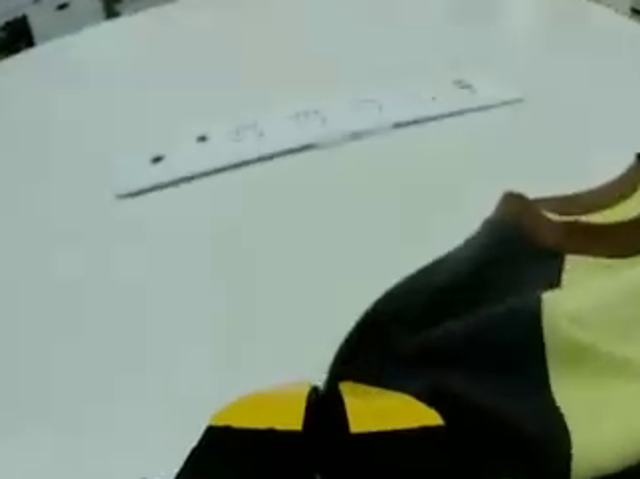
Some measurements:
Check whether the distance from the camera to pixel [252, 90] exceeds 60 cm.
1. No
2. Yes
1. No
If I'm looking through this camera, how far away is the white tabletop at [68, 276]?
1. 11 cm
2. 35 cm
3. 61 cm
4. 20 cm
4. 20 cm
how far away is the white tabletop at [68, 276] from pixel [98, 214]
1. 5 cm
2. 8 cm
1. 5 cm
